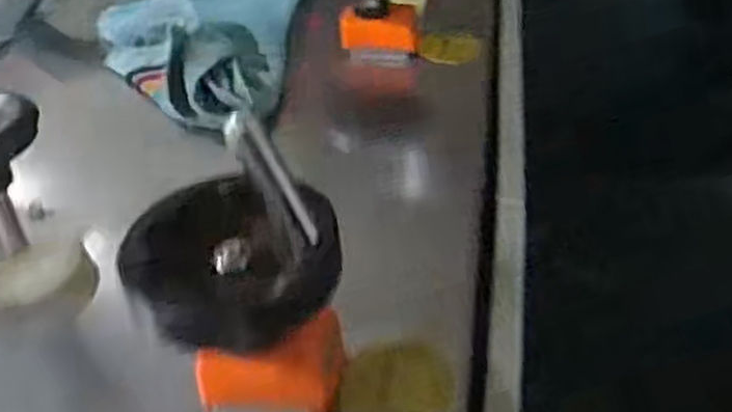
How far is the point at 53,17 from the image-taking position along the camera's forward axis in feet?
2.711

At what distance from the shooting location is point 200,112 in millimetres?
617

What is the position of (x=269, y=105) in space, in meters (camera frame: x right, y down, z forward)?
(-0.076, -0.081, 0.638)

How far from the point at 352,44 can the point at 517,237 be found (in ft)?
0.805

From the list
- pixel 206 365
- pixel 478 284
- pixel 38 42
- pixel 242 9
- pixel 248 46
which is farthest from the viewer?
pixel 38 42

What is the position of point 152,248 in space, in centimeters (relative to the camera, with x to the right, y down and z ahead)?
(-9.6, 1.9, 37.2)

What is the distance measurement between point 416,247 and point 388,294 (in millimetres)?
50

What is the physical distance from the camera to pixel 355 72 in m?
0.704

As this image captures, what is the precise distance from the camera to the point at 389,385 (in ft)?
1.384

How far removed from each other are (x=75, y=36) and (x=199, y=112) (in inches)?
12.37

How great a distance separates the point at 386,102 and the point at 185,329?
1.261 ft

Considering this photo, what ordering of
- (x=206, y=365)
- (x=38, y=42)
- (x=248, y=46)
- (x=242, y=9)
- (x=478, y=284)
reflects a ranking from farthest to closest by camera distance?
1. (x=38, y=42)
2. (x=242, y=9)
3. (x=248, y=46)
4. (x=478, y=284)
5. (x=206, y=365)

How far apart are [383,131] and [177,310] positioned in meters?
0.382

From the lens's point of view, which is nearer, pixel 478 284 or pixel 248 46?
pixel 478 284

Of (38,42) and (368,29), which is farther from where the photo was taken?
(38,42)

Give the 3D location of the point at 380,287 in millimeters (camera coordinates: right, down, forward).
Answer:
(15, 75, 747)

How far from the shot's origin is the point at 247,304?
37.5 cm

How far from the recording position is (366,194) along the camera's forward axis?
739 millimetres

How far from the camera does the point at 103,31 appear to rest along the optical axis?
73.0 centimetres

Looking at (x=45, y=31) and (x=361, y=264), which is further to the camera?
(x=45, y=31)

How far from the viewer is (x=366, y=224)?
74.6cm

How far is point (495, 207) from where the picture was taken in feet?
1.874

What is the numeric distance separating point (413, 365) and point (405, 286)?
0.309m
